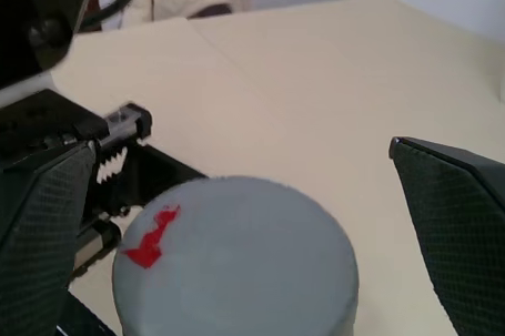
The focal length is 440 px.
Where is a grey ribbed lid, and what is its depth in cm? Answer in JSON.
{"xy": [236, 284], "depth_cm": 8.9}
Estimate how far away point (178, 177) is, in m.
0.154
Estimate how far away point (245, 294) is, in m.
0.087
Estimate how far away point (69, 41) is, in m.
0.130
